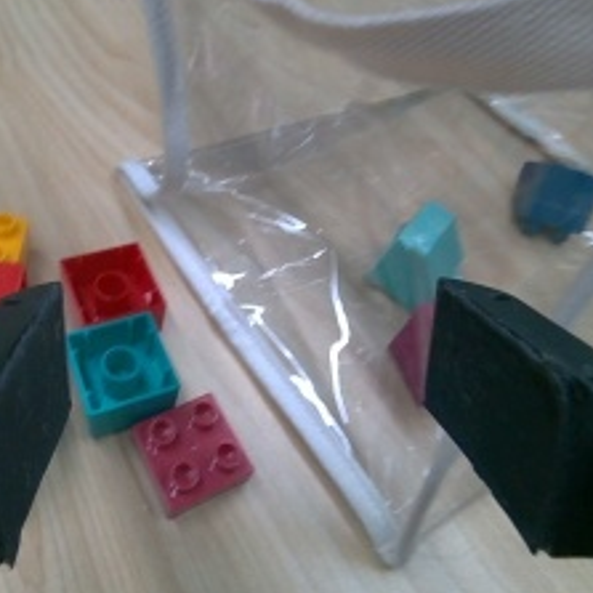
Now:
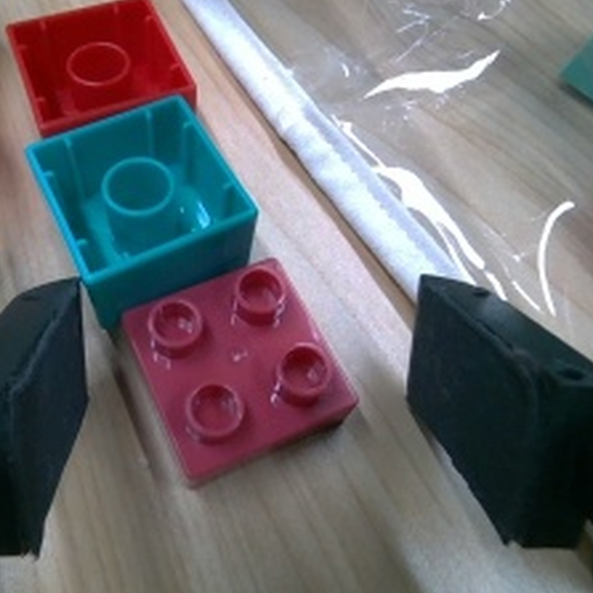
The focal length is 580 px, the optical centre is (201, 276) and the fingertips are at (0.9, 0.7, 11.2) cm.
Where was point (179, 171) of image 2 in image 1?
[143, 356]
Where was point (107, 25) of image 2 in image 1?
[116, 260]
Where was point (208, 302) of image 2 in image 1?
[178, 419]
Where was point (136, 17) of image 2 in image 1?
[133, 256]
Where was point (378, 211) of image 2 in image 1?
[265, 363]
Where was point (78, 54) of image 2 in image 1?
[100, 279]
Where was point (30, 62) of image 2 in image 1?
[74, 284]
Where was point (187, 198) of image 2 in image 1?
[146, 372]
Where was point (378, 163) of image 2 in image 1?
[265, 330]
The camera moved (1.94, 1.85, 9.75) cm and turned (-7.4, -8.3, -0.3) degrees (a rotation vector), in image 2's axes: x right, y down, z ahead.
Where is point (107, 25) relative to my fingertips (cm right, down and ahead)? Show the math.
Same point in image 1: (116, 260)
Lens distortion: small
With the camera's turn undone = (116, 260) rotated by (7.4, 8.3, 0.3) degrees = (201, 185)
Parallax in y = 185 - 25 = 160 px
Pixels from centre = 185 - 276 = -91 px
Depth = (focal length × move down - pixels from centre × move ahead) / parallax = (580 × 1.85 - (-91) × 9.75) / 160 = (1073 - (-887.25)) / 160 = 1960.25 / 160 = 12.3 cm
Right of the camera = (x - centre x) × depth / focal length = (107 - 201) × 12.3 / 580 = -2.0 cm
Down from the camera = (y - centre y) × depth / focal length = (25 - 276) × 12.3 / 580 = -5.3 cm
Offset = (right, down, depth) - fingertips = (-2.0, -5.3, 12.3) - (0.9, 0.7, 11.2) = (-2.9, -6.0, 1.1) cm
Between the fingers? no
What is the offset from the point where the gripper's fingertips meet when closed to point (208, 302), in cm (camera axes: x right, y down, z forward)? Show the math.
Same point in image 1: (178, 419)
Lens distortion: small
With the camera's turn undone = (178, 419) rotated by (7.4, 8.3, 0.3) degrees = (261, 342)
Parallax in x = 261 - 208 = 53 px
Pixels from centre = 261 - 201 = 60 px
Depth = (focal length × move right - pixels from centre × move ahead) / parallax = (580 × 1.94 - 60 × 9.75) / 53 = (1125.2 - 585) / 53 = 540.2 / 53 = 10.2 cm
Right of the camera = (x - centre x) × depth / focal length = (208 - 201) × 10.2 / 580 = 0.1 cm
Down from the camera = (y - centre y) × depth / focal length = (302 - 276) × 10.2 / 580 = 0.5 cm
Offset = (right, down, depth) - fingertips = (0.1, 0.5, 10.2) - (0.9, 0.7, 11.2) = (-0.8, -0.2, -1.0) cm
Between the fingers? yes
